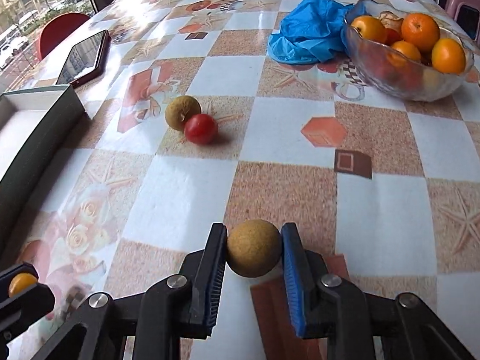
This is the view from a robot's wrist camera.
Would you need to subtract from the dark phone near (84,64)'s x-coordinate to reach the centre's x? no
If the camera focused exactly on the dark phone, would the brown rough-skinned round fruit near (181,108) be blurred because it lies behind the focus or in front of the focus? in front of the focus
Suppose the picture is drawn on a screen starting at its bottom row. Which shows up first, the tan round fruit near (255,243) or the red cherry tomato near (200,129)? the tan round fruit
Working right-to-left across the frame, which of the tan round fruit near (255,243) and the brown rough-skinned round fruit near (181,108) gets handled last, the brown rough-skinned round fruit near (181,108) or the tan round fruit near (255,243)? the brown rough-skinned round fruit
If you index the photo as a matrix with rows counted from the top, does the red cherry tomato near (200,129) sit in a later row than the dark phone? yes
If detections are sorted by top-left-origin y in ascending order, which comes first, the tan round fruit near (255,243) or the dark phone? the dark phone
